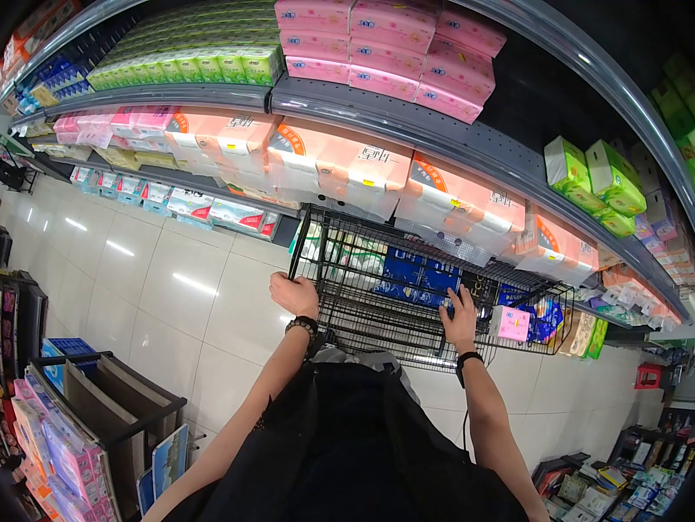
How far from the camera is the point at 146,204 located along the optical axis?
1378 mm

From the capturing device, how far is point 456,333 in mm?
649

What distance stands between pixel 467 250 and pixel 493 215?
151 mm

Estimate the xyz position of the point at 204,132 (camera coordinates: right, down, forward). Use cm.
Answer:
(-32.2, -28.9, 48.7)

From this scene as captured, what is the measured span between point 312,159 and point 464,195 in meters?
0.313

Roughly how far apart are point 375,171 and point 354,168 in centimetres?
4.0

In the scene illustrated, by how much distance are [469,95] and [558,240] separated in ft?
1.408

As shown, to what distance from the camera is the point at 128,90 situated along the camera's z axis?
39.4 centimetres

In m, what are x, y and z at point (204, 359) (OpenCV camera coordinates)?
(-0.918, 0.638, 1.462)

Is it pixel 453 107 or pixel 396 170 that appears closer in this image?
pixel 453 107

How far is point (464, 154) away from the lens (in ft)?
1.373

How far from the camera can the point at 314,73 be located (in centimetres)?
39.2

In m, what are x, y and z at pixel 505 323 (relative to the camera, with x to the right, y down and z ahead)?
(0.465, 0.184, 0.673)

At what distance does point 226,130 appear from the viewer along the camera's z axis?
0.487 metres

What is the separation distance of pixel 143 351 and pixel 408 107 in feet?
6.964

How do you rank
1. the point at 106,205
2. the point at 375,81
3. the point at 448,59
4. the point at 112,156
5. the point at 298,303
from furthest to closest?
the point at 106,205 > the point at 112,156 > the point at 298,303 > the point at 375,81 > the point at 448,59

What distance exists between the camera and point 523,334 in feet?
2.230

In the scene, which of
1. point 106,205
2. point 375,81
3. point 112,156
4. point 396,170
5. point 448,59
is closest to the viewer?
point 448,59

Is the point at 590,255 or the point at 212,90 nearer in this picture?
the point at 212,90

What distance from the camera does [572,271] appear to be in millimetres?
557

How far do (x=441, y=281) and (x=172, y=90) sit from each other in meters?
1.340

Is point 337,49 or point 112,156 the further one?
point 112,156

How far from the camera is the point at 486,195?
0.502 meters
